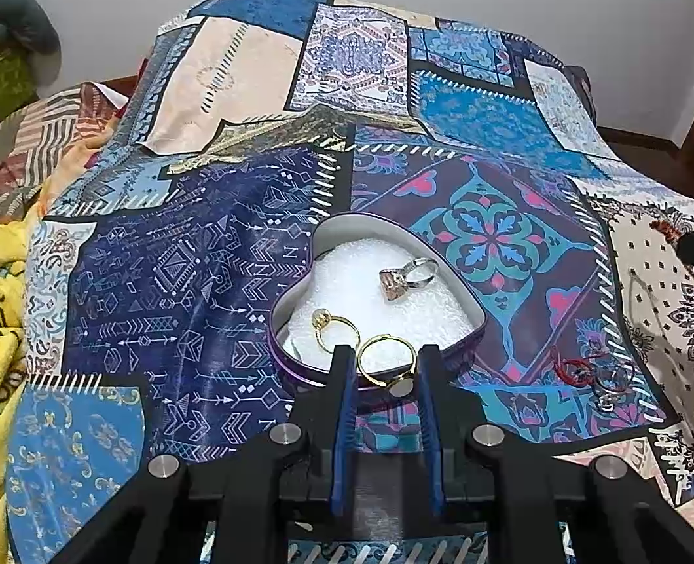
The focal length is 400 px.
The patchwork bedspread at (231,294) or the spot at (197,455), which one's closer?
The spot at (197,455).
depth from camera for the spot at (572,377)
20.0 centimetres.
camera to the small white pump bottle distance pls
Not visible.
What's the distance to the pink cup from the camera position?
Pink cup not visible.
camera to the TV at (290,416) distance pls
Not in frame.
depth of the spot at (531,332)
21.4 centimetres.
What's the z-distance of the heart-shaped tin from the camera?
16.0 centimetres.
